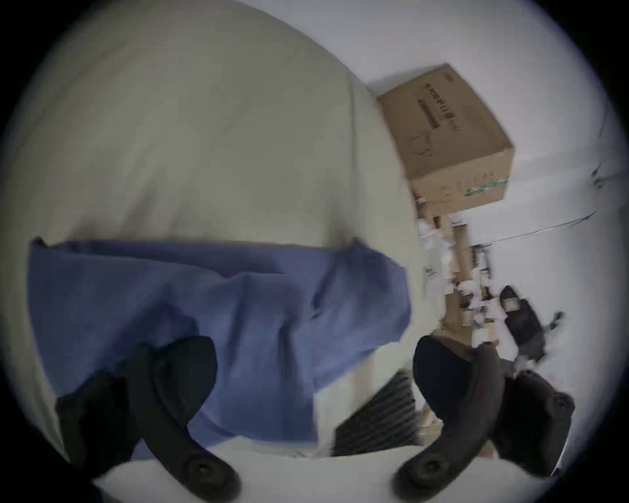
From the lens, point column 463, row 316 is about 117.3 centimeters away.
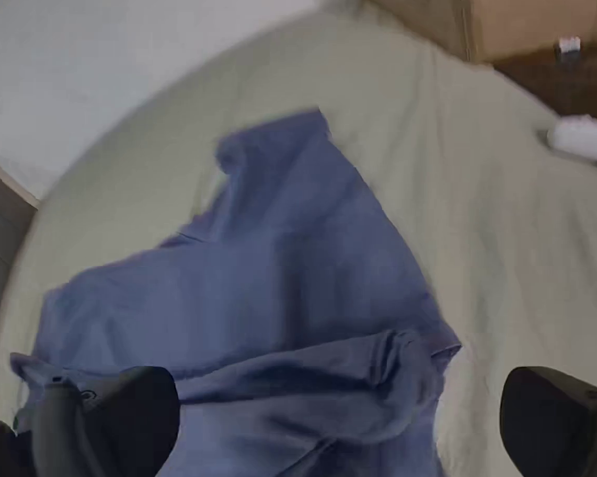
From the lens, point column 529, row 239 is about 17.9 centimeters away.
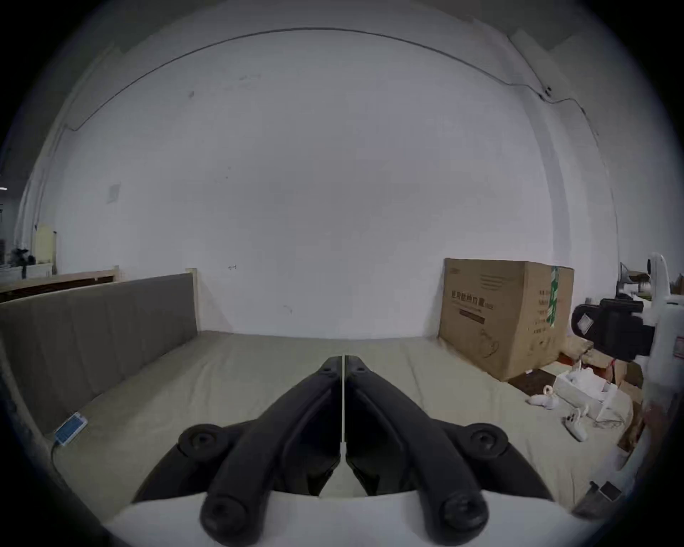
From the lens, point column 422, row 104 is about 103.3 centimeters away.
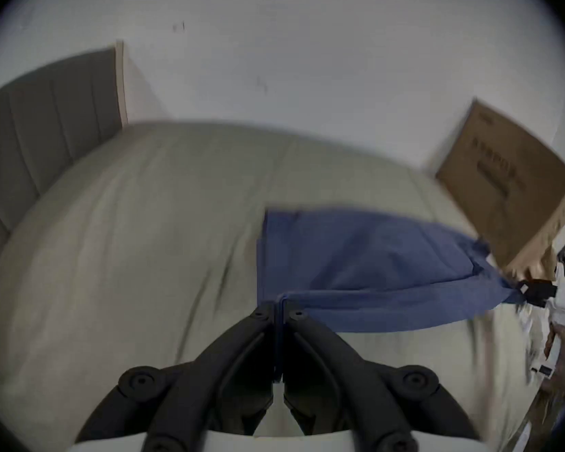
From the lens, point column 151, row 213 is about 26.7 centimeters away.
